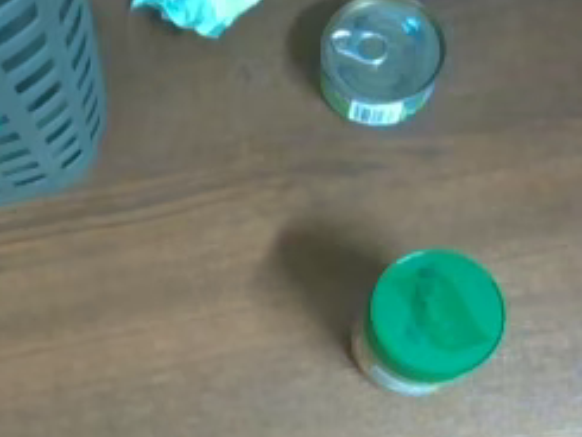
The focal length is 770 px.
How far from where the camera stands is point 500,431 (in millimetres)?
468

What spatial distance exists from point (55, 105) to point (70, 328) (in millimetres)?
163

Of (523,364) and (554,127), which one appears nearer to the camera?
(523,364)

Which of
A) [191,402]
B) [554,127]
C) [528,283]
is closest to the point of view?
[191,402]

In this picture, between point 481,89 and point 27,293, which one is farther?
point 481,89

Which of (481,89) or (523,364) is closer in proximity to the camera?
(523,364)

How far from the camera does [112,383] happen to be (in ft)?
1.517

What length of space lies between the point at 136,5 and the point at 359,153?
18.4cm

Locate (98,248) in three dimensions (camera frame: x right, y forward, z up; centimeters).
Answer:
(-12.5, 49.0, -1.9)

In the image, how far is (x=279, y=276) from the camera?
490 millimetres

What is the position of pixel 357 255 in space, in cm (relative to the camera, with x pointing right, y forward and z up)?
(3.9, 49.7, -2.4)

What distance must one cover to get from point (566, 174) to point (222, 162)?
0.700 ft

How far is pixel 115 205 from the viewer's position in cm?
49.9

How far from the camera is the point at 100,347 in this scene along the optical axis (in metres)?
0.469

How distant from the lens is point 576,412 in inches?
18.68

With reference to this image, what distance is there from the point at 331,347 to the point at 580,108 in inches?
8.71

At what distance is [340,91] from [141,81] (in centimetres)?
13.5

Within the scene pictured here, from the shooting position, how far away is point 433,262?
409mm

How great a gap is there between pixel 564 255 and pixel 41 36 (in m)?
0.343

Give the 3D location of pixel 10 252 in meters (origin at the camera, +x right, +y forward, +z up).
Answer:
(-0.184, 0.485, -0.022)

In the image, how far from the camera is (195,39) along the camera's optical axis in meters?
0.541

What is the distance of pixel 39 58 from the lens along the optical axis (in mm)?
314

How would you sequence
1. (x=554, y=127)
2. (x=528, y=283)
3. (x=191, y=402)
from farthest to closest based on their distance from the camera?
(x=554, y=127) → (x=528, y=283) → (x=191, y=402)
